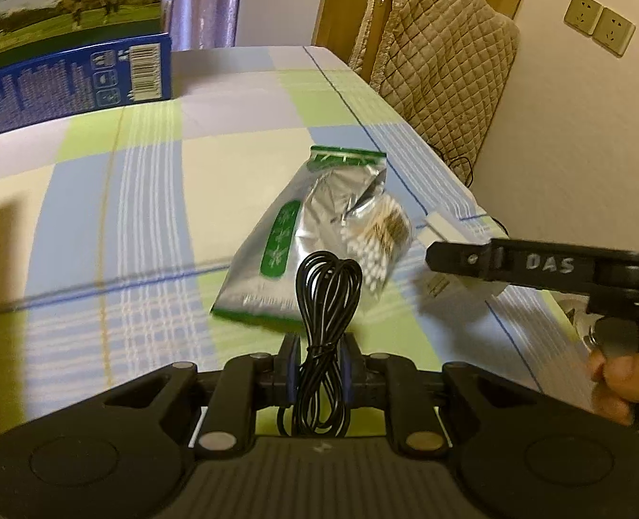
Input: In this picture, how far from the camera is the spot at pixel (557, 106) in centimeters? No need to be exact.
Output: Around 63 cm
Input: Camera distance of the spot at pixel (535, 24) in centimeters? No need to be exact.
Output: Around 59 cm
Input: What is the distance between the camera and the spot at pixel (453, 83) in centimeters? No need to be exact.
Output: Around 69 cm
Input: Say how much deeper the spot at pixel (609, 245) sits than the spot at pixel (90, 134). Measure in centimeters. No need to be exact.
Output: Around 25 cm
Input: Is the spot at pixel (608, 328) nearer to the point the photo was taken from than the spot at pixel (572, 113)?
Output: Yes
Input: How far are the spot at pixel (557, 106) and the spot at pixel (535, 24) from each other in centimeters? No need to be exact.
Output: Around 22 cm
